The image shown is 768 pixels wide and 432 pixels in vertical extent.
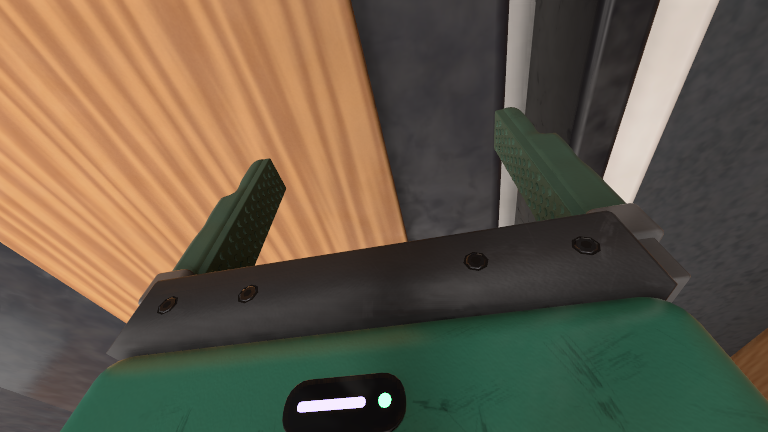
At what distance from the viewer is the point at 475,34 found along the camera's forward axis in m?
0.24

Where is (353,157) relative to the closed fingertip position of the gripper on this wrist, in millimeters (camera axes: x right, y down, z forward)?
(-29, -26, 143)

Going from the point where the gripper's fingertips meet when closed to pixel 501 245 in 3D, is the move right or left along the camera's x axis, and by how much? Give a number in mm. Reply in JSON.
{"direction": "right", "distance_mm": 26}

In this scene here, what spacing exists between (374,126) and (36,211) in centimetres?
40.0

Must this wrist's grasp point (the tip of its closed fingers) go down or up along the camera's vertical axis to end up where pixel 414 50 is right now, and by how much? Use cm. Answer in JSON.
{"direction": "up", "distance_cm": 10.5}

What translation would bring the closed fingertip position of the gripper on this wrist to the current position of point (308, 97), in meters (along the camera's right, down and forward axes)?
(-0.063, -0.070, 0.105)

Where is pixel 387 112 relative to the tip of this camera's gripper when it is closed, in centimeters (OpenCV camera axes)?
(0.5, -6.6, 13.0)

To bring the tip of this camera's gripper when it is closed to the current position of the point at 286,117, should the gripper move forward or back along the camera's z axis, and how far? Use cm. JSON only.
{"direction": "forward", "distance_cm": 11.6}

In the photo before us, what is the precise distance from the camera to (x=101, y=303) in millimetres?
461

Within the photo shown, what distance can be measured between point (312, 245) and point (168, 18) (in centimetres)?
25.1

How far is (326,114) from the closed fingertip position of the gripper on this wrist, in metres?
0.14

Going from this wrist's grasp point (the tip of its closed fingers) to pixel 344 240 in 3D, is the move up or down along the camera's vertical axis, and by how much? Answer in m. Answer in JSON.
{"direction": "down", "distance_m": 0.062}

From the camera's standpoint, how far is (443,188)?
338 mm

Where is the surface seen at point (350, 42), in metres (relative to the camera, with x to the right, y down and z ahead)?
(-0.026, -0.133, 0.227)

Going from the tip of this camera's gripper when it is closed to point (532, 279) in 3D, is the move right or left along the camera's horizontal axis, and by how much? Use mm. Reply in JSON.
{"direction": "right", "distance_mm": 29}

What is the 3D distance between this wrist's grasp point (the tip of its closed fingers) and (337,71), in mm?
130

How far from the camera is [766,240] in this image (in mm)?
1658

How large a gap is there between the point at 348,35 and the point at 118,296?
50.8 centimetres

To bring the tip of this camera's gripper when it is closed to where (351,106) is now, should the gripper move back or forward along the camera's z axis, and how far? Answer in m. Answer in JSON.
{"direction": "forward", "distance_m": 0.110}

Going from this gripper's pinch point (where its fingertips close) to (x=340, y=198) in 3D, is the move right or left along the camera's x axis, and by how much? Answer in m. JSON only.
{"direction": "left", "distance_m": 0.046}
